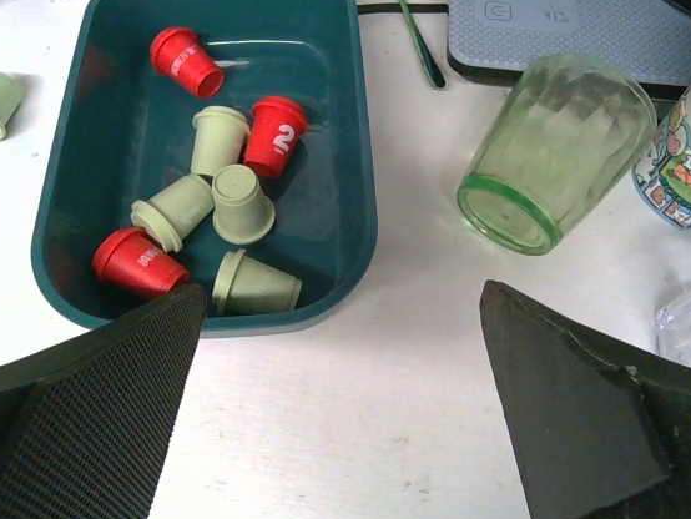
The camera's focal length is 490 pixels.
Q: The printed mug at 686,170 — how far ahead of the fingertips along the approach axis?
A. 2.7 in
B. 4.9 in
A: B
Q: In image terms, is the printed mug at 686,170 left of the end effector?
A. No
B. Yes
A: A
